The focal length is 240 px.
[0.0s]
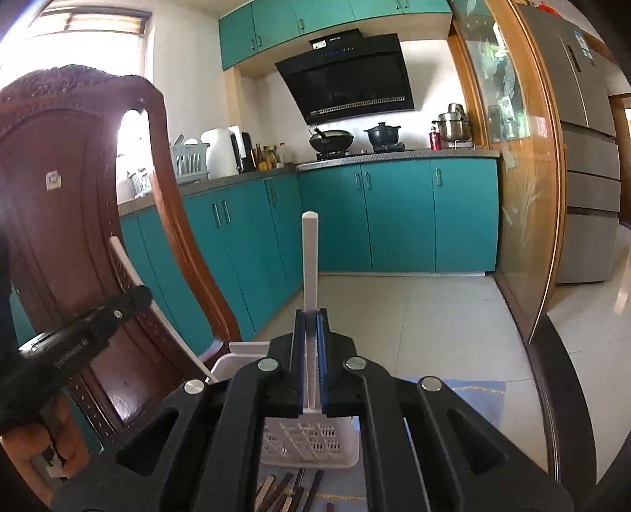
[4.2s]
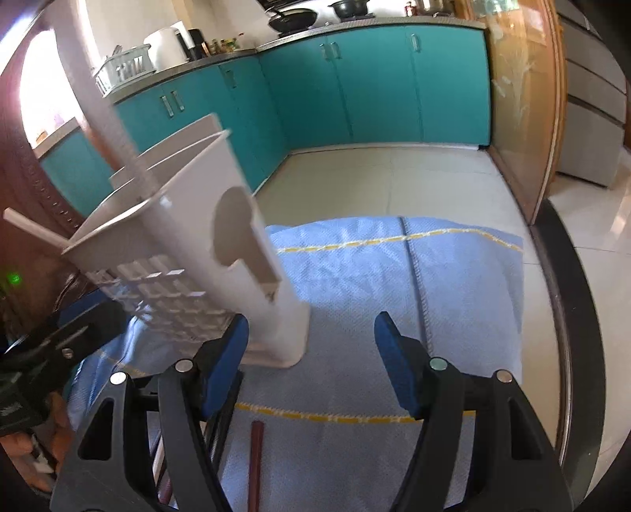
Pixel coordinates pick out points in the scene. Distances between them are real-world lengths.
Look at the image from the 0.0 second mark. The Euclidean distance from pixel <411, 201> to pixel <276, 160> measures 1.19 m.
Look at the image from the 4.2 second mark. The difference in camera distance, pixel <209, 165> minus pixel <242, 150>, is -0.98 m.
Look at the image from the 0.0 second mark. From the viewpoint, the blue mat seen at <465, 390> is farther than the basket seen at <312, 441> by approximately 0.08 m.
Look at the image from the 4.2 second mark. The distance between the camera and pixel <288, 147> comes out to 1.47 m.
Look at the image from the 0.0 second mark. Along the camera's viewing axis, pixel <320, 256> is 1.67 m out.
